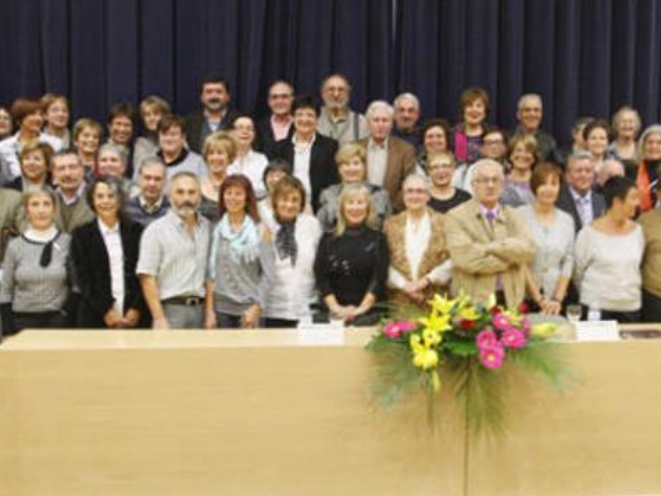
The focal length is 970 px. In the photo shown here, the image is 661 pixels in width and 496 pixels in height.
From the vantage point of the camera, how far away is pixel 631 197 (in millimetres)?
4211

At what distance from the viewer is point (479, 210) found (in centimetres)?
408

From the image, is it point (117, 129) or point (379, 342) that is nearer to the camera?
point (379, 342)

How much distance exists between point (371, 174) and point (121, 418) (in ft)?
7.56

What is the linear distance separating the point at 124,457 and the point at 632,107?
4875 mm

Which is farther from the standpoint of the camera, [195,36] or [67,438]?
[195,36]

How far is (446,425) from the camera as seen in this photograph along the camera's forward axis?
313 cm

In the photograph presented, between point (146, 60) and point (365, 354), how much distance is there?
361 cm

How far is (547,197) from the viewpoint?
4.33 meters

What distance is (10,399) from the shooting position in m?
2.97

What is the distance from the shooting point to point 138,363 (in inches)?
118

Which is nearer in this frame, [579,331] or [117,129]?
[579,331]

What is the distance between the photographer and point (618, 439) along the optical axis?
315cm

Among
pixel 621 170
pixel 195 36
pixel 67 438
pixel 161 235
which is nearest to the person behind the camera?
pixel 67 438

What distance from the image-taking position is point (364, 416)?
308 cm

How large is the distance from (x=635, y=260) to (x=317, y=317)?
1402 millimetres

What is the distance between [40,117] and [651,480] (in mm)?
3522

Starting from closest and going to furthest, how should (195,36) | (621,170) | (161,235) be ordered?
1. (161,235)
2. (621,170)
3. (195,36)

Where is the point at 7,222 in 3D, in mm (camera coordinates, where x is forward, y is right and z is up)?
(4193, -1388, 107)

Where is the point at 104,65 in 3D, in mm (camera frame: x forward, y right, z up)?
(6098, -1405, 1132)

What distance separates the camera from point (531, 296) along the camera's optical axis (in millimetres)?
4323

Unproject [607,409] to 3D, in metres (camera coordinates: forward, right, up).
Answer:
(3.14, 0.90, -0.52)

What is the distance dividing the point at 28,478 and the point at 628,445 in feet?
6.30
